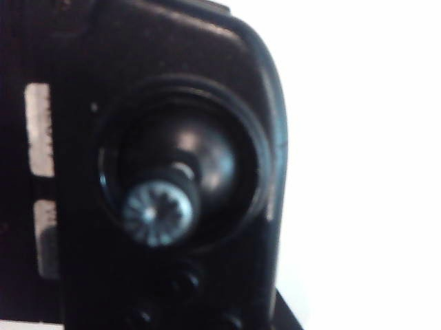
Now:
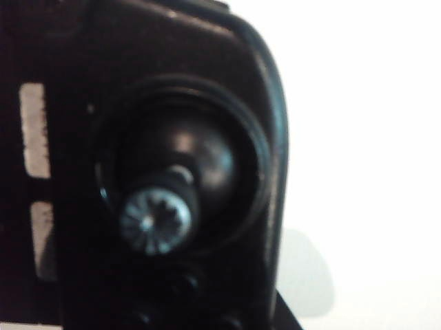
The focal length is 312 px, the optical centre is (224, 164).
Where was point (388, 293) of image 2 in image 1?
out of view
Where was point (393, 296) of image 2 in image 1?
out of view
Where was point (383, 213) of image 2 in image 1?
out of view
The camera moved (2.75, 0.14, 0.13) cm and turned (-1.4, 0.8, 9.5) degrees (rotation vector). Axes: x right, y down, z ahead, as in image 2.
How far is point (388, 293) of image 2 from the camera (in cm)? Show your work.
Match in image 1: out of view, so can't triangulate
Depth ≈ 10.9 cm
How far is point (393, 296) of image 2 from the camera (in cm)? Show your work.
Match in image 1: out of view, so can't triangulate
Depth ≈ 10.9 cm
